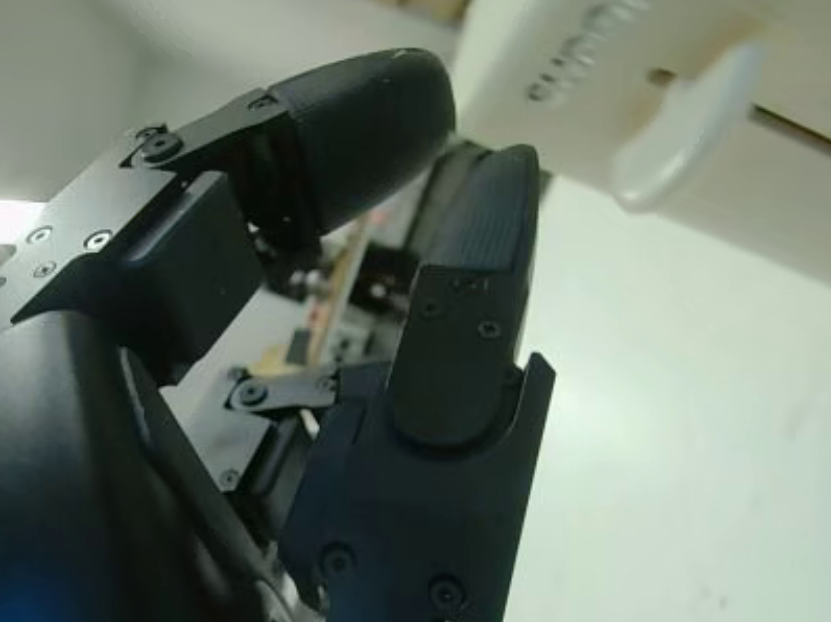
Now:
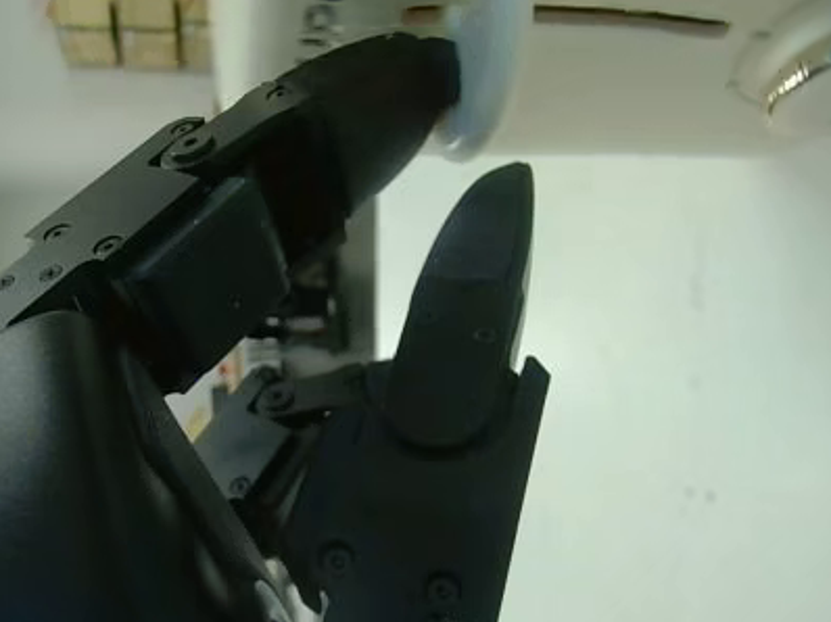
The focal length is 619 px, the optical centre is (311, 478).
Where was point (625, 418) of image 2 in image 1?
[678, 507]
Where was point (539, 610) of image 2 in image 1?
out of view
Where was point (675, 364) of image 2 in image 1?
[746, 477]
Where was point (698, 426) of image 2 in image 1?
[741, 540]
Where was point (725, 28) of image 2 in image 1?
out of view
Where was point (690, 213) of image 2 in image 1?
[823, 347]
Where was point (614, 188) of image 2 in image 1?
[765, 297]
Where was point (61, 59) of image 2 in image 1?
out of view
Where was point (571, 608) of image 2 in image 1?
out of view
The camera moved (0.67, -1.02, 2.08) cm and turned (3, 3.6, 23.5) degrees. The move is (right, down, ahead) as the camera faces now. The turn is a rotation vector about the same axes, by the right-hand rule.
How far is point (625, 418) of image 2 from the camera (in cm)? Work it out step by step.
Match in image 1: (678, 507)
Lens distortion: small
Without the rotation = (678, 507) rotated by (-3, -3.6, -23.5) degrees = (616, 401)
Disparity in y = 401 − 418 = -17 px
Pixels from centre = 401 − 478 = -77 px
Depth = (focal length × move down − pixels from centre × move ahead) / disparity = (619 × (-1.02) − (-77) × 2.08) / (-17) = (-631.38 − (-160.16)) / (-17) = -471.22 / (-17) = 27.7 cm
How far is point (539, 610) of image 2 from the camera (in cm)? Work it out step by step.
Match in image 1: out of view, so can't triangulate
Estimated depth ≈ 37.8 cm
